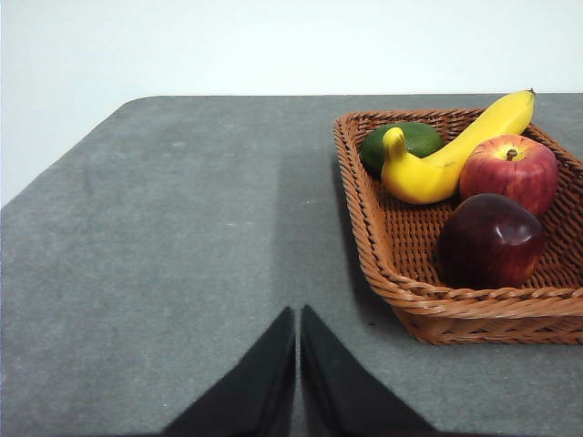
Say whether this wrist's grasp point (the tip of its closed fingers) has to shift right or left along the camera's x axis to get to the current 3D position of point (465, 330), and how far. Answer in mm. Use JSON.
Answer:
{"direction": "right", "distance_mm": 95}

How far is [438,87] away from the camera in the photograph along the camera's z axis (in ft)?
2.300

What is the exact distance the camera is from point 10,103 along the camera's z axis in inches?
27.45

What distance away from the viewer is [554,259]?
315mm

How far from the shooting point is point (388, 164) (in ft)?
1.089

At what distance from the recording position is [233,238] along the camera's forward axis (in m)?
0.357

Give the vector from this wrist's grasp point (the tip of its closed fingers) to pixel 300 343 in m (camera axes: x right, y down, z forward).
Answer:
(0.000, 0.048, 0.136)

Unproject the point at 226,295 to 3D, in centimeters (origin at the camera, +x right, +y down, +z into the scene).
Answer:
(-5.2, 5.5, 29.8)

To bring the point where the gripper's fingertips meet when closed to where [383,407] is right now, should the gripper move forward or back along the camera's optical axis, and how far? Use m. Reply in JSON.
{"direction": "back", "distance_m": 0.051}

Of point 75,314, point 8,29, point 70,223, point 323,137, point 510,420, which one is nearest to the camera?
point 510,420

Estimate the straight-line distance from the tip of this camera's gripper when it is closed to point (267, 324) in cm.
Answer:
15.9

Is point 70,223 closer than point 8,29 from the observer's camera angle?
Yes

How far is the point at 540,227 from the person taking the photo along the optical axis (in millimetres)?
253

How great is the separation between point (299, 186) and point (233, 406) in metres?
0.369

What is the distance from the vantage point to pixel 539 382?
0.778 ft

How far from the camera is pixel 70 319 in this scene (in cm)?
28.1

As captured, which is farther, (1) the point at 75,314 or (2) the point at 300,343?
(1) the point at 75,314

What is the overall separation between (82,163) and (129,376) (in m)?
0.325

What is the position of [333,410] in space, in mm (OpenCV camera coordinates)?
(6, 33, 72)

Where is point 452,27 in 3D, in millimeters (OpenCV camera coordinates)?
(239, -298, 647)

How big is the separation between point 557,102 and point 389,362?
1.998 feet

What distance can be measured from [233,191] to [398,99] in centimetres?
38.6

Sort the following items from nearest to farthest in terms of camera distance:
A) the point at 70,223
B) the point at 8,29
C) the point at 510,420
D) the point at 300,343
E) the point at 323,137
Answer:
the point at 510,420, the point at 300,343, the point at 70,223, the point at 323,137, the point at 8,29

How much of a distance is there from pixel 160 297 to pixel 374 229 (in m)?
0.160

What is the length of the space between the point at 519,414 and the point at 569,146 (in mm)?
417

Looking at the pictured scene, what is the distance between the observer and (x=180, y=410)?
225 mm

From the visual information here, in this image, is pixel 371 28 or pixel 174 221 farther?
pixel 371 28
